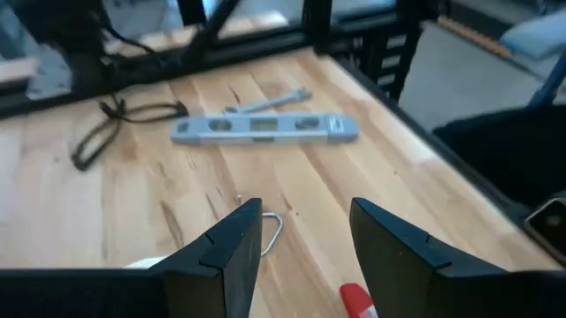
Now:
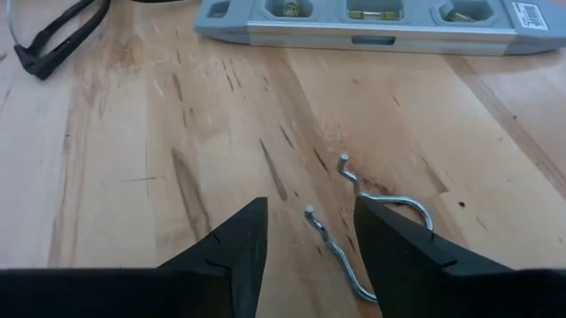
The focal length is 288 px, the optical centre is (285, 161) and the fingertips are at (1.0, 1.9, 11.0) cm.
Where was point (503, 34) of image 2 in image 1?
[322, 134]
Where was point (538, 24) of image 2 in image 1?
[339, 128]
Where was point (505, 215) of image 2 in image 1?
[315, 217]
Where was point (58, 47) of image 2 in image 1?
[92, 152]
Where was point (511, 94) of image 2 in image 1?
[328, 162]
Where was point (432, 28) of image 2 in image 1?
[290, 132]
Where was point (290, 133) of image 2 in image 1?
[221, 189]
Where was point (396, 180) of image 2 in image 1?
[269, 206]
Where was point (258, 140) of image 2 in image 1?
[205, 194]
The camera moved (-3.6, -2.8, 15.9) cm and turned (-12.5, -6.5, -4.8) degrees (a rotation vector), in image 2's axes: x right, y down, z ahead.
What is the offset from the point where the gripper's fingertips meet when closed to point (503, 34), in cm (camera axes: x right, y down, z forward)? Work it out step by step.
Match in image 1: (322, 134)
Lens distortion: small
Corrected for the turn = (322, 134) rotated by (12.5, 6.5, 4.8) degrees = (363, 72)
Disparity in x = 363 - 503 = -140 px
Pixels from centre = 363 - 285 = 78 px
Depth = (focal length × move right - pixels from centre × move ahead) / disparity = (288 × (-3.6) - 78 × 15.9) / (-140) = (-1036.8 - 1240.2) / (-140) = -2277 / (-140) = 16.3 cm
Right of the camera ≈ 12.6 cm
Down from the camera ≈ -7.4 cm
Offset = (right, down, depth) - fingertips = (12.6, -7.4, 16.3) - (1.0, 1.9, 11.0) = (11.6, -9.3, 5.3) cm
Between the fingers? no
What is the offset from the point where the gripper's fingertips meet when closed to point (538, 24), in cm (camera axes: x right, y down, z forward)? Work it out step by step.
Match in image 1: (339, 128)
Lens distortion: small
Corrected for the turn = (339, 128) rotated by (12.5, 6.5, 4.8) degrees = (383, 66)
Disparity in x = 383 - 538 = -155 px
Pixels from centre = 383 - 285 = 98 px
Depth = (focal length × move right - pixels from centre × move ahead) / disparity = (288 × (-3.6) - 98 × 15.9) / (-155) = (-1036.8 - 1558.2) / (-155) = -2595 / (-155) = 16.7 cm
Right of the camera ≈ 14.9 cm
Down from the camera ≈ -8.2 cm
Offset = (right, down, depth) - fingertips = (14.9, -8.2, 16.7) - (1.0, 1.9, 11.0) = (13.9, -10.1, 5.7) cm
Between the fingers? no
